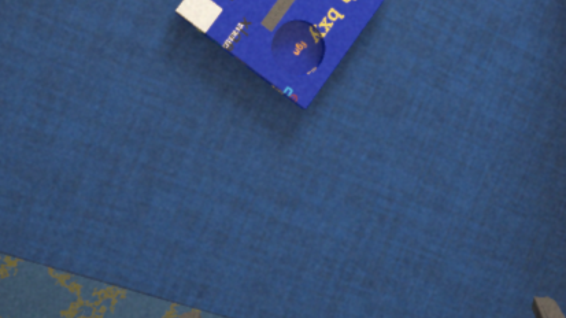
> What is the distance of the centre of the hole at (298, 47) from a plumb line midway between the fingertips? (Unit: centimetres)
8
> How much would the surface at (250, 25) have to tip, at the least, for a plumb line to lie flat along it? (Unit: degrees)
90
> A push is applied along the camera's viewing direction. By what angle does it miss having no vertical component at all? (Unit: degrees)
75
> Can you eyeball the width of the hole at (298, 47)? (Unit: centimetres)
3
